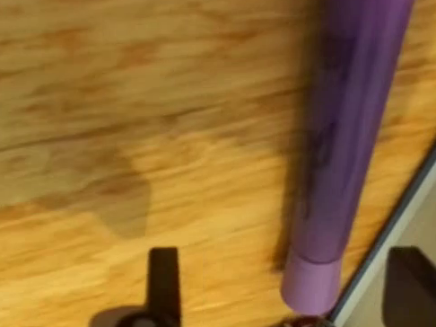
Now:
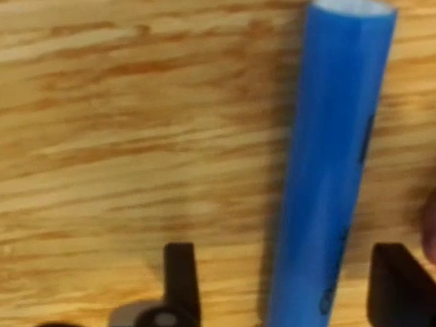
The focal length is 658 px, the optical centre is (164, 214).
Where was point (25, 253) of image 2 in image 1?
out of view
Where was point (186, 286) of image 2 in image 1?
on the gripper
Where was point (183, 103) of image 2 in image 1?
out of view
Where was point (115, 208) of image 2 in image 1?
out of view
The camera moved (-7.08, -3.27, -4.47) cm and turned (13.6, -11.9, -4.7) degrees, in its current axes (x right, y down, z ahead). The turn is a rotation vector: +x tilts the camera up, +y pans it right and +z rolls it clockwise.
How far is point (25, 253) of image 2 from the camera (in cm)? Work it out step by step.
Match in image 1: out of view, so can't triangulate
Depth by eye ≈ 17.3 cm
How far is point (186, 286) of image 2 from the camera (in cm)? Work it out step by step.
Match in image 1: it moves with the camera, so can't triangulate
Depth by eye ≈ 14.3 cm
